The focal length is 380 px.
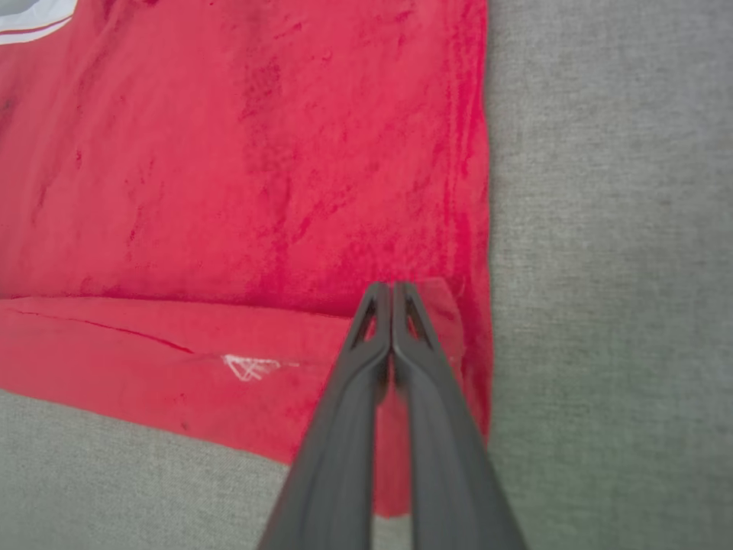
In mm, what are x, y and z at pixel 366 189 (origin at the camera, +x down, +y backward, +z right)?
(-35, -151, 0)

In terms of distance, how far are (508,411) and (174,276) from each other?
0.529 ft

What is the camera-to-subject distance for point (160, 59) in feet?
0.718

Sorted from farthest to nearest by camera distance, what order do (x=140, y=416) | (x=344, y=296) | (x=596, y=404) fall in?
(x=140, y=416), (x=344, y=296), (x=596, y=404)

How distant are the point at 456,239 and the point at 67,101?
0.271 meters

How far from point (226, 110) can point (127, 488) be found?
7.49 inches

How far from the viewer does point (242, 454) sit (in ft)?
0.519

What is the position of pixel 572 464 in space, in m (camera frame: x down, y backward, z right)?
(0.060, -0.114, 0.065)

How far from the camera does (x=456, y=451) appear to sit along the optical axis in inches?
2.35

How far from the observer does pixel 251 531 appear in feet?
0.505

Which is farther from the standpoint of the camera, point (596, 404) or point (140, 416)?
point (140, 416)

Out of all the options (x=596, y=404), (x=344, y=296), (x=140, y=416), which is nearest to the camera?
(x=596, y=404)

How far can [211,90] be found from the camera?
0.643 feet

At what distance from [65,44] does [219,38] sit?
156 mm

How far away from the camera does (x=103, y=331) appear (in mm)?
189

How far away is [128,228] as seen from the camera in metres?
0.202

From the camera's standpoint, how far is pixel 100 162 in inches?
8.68

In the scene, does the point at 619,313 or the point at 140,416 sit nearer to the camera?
the point at 619,313

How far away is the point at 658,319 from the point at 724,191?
46 millimetres

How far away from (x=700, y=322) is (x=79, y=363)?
0.270 meters

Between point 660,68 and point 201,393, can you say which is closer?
point 660,68

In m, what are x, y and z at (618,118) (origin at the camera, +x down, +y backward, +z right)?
(-0.055, -0.124, 0.088)

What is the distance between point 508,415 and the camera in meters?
0.122
